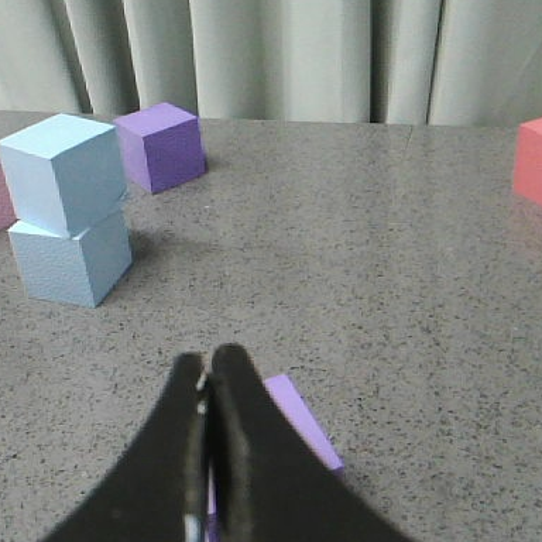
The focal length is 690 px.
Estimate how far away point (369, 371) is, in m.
0.418
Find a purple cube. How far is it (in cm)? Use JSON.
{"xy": [163, 154], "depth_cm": 63.6}
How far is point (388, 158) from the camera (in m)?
0.658
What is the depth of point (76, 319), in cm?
49.3
